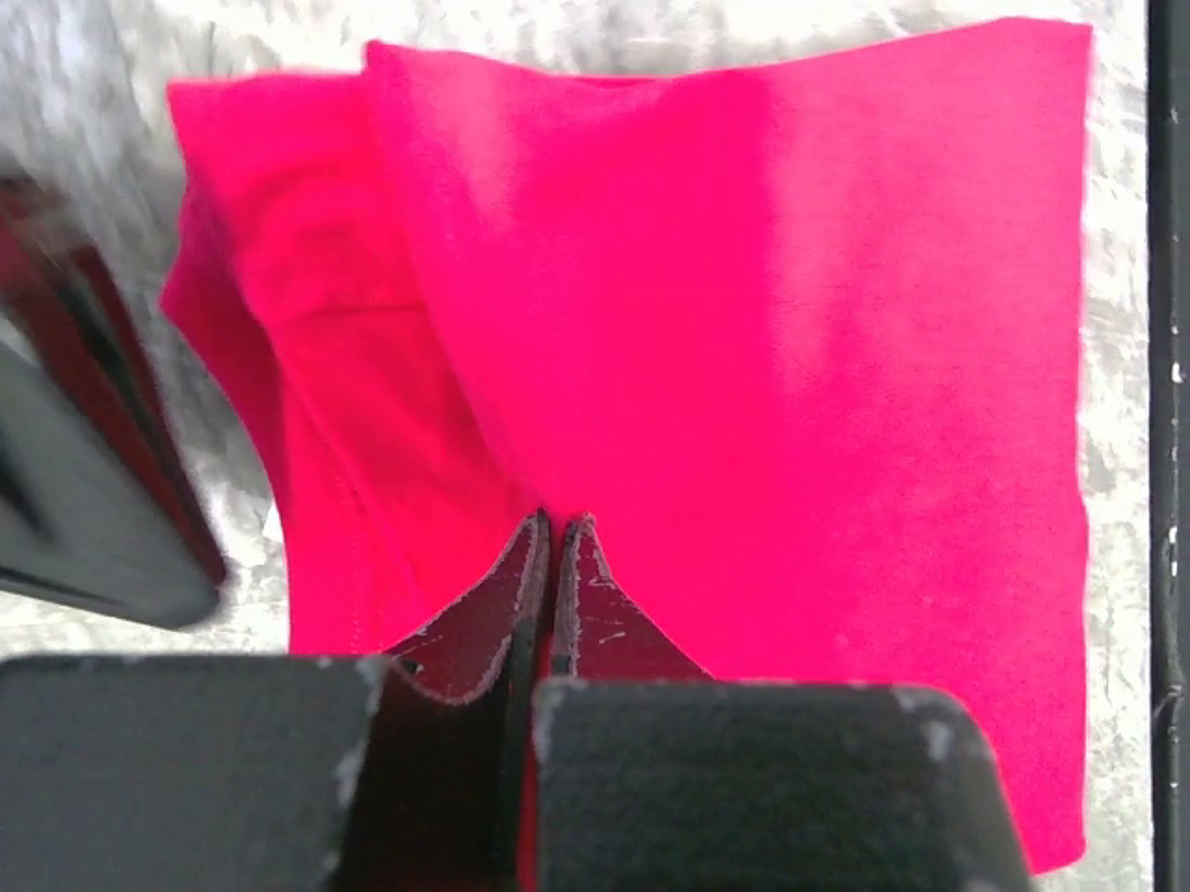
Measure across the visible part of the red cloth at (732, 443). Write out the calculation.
Real size ≈ 22.9 cm
Opposite edges: (255, 442), (1075, 445)
Size in pixels = sqrt((1075 - 255)^2 + (445 - 442)^2) = 820 px
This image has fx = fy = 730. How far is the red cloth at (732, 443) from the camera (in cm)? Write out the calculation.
Depth = focal length * real size / size in pixels = 730 * 22.9 / 820 = 20.4 cm
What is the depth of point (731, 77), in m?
0.188
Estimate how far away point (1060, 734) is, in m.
0.215
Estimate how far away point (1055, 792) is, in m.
0.217
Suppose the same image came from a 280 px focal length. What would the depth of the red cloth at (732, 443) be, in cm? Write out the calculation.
Depth = focal length * real size / size in pixels = 280 * 22.9 / 820 = 7.8 cm
